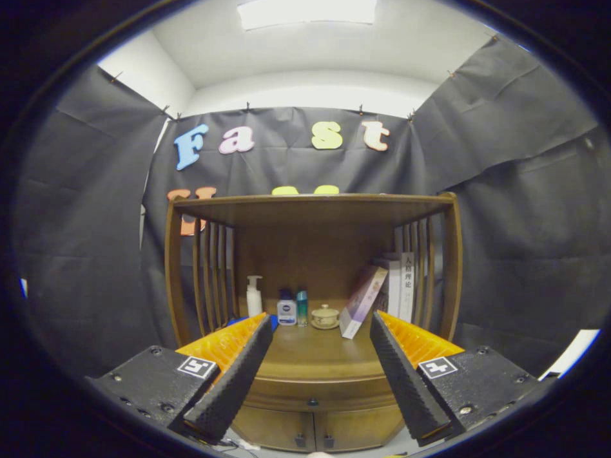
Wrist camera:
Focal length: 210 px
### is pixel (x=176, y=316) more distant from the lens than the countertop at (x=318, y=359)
no

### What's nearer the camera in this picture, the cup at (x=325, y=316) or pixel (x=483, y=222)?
The cup at (x=325, y=316) is nearer the lens.

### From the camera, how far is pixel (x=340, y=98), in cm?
Around 124.1 centimeters.

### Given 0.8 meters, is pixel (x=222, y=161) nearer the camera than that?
no

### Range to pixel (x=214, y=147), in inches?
Its depth is about 45.1 inches.

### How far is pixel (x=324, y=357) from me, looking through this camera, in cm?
Close to 39.5 centimeters.

